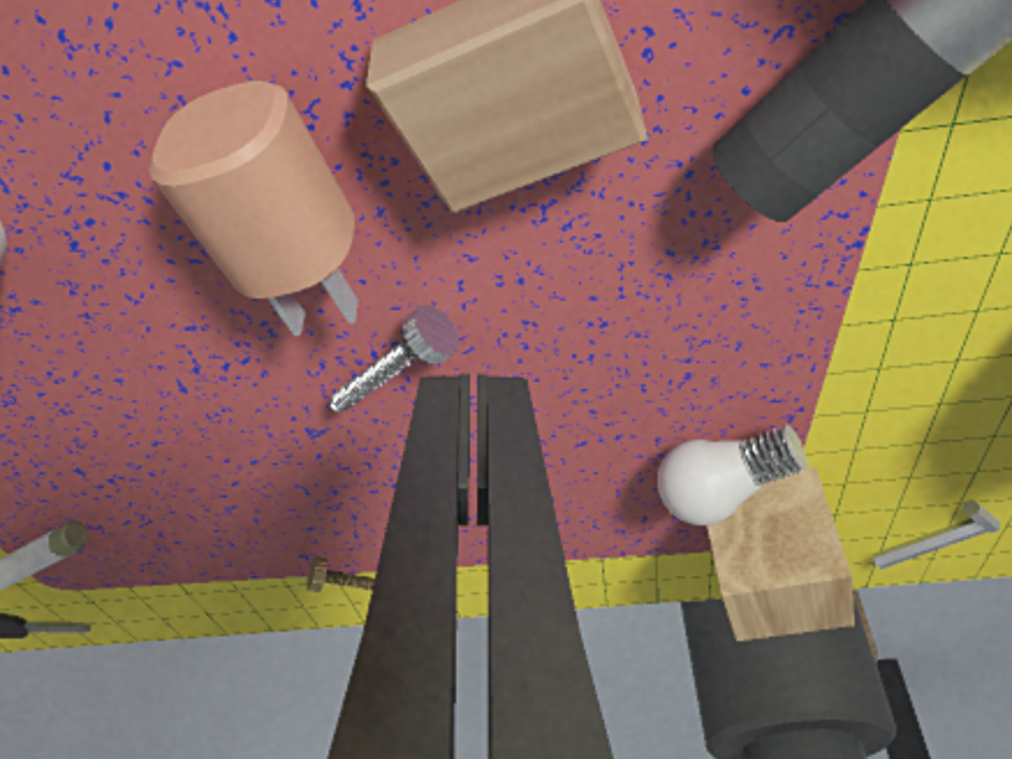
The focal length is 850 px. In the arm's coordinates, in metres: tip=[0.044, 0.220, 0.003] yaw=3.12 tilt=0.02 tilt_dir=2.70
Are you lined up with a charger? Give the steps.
Charger: at (258, 195)
Where the gripper would land: (471, 162)
Gap right in the picture ≈ -0.038 m
Gap up in the picture ≈ 0.013 m (as if seen from straight overhead; perspective puts the point's pixel below the landing spot)
Picture right, in the arm's axes = (cos(yaw), sin(yaw)) = (cos(3.12), sin(3.12)) = (-1.000, 0.022)
Picture up, in the arm's axes = (-sin(yaw), cos(yaw)) = (-0.022, -1.000)
Move = gap right × picture right + gap up × picture up = -0.038 × (-1.000, 0.022) + 0.013 × (-0.022, -1.000) = (0.038, -0.014) m
New position = tip + move = (0.044, 0.220) + (0.038, -0.014) = (0.082, 0.206) m
Length of the move = √(0.038² + (-0.014)²) = 0.040 m
Lined up (within 0.02 m)? 0.040 ≥ 0.02, so no
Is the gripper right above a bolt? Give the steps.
Bolt: at (422, 341)
Where the gripper would land: (471, 162)
Gap right in the picture ≈ -0.012 m
Gap up in the picture ≈ -0.042 m
Picture right, in the arm's axes = (cos(yaw), sin(yaw)) = (cos(3.12), sin(3.12)) = (-1.000, 0.022)
Picture up, in the arm's axes = (-sin(yaw), cos(yaw)) = (-0.022, -1.000)
Move = gap right × picture right + gap up × picture up = -0.012 × (-1.000, 0.022) + (-0.042) × (-0.022, -1.000) = (0.013, 0.042) m
New position = tip + move = (0.044, 0.220) + (0.013, 0.042) = (0.057, 0.262) m
Length of the move = √(0.013² + 0.042²) = 0.044 m
Lined up (within 0.02 m)? 0.044 ≥ 0.02, so no
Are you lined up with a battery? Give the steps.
Battery: at (936, 19)
Where the gripper would land: (471, 162)
Gap right in the picture ≈ 0.072 m
Gap up in the picture ≈ 0.042 m
Picture right, in the arm's axes = (cos(yaw), sin(yaw)) = (cos(3.12), sin(3.12)) = (-1.000, 0.022)
Picture up, in the arm's axes = (-sin(yaw), cos(yaw)) = (-0.022, -1.000)
Move = gap right × picture right + gap up × picture up = 0.072 × (-1.000, 0.022) + 0.042 × (-0.022, -1.000) = (-0.073, -0.040) m
New position = tip + move = (0.044, 0.220) + (-0.073, -0.040) = (-0.029, 0.180) m
Length of the move = √((-0.073)² + (-0.040)²) = 0.083 m
Lined up (within 0.02 m)? 0.083 ≥ 0.02, so no
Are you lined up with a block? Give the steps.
Block: at (508, 84)
Where the gripper would land: (471, 162)
Gap right in the picture ≈ 0.005 m
Gap up in the picture ≈ 0.029 m
Picture right, in the arm's axes = (cos(yaw), sin(yaw)) = (cos(3.12), sin(3.12)) = (-1.000, 0.022)
Picture up, in the arm's axes = (-sin(yaw), cos(yaw)) = (-0.022, -1.000)
Move = gap right × picture right + gap up × picture up = 0.005 × (-1.000, 0.022) + 0.029 × (-0.022, -1.000) = (-0.006, -0.029) m
New position = tip + move = (0.044, 0.220) + (-0.006, -0.029) = (0.038, 0.191) m
Length of the move = √((-0.006)² + (-0.029)²) = 0.030 m
Lined up (within 0.02 m)? 0.030 ≥ 0.02, so no
